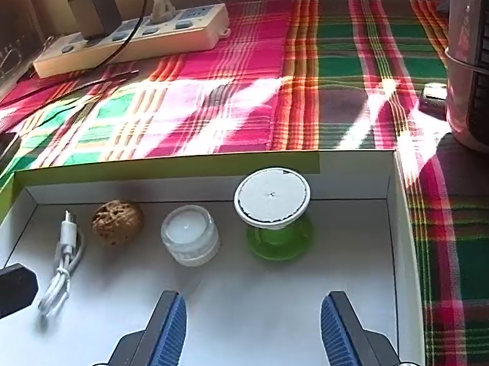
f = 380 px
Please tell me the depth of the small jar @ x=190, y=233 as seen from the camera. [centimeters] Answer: 17.7 cm
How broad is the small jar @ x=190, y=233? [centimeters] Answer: 2.6 cm
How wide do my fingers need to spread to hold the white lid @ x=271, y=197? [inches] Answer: 1.3 in
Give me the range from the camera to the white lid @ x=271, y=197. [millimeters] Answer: 165 mm
